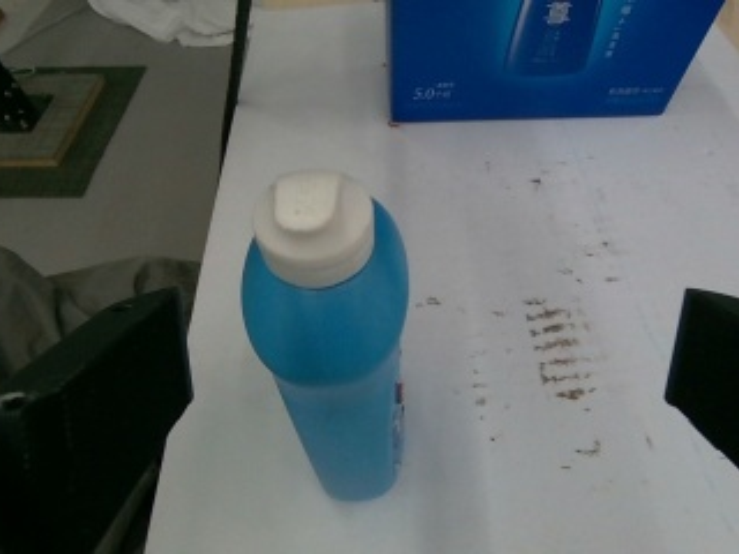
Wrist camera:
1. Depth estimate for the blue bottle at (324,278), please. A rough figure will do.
around 13 cm
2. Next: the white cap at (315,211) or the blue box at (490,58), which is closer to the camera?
the white cap
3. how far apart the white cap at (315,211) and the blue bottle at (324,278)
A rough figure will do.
around 2 cm
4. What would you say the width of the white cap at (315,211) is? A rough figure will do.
around 3 cm
